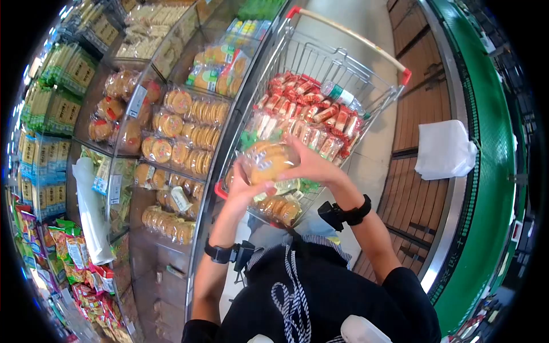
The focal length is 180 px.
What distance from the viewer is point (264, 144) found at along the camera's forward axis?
34.5 cm

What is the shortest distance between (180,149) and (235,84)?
346 millimetres

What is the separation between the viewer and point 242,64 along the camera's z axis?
0.658 metres

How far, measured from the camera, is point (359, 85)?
0.558m

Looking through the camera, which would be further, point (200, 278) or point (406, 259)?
point (406, 259)

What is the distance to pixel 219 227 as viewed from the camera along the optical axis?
0.320 meters

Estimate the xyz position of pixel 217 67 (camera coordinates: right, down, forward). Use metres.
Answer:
(-0.238, -0.464, 0.628)

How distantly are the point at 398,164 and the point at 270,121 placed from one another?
122.3 centimetres

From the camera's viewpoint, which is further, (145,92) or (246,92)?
(246,92)

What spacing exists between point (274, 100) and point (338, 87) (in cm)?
25.7

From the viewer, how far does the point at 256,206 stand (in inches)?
27.35

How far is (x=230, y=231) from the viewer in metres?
0.331

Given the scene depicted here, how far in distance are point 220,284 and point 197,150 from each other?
43.2 centimetres

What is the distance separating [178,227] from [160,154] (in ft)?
0.938

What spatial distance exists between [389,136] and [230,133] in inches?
55.15

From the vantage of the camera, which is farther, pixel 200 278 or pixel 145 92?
pixel 145 92

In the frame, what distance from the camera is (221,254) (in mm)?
319

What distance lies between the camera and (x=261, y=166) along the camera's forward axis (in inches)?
12.09

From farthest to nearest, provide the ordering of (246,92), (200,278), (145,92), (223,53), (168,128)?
1. (246,92)
2. (223,53)
3. (168,128)
4. (145,92)
5. (200,278)

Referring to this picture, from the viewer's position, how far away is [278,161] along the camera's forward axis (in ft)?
1.074

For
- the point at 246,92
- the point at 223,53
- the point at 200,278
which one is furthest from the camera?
the point at 246,92

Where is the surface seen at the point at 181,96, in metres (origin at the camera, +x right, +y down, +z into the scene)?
(-0.331, -0.285, 0.526)

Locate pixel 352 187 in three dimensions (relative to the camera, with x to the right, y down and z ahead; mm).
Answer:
(142, 22, 291)
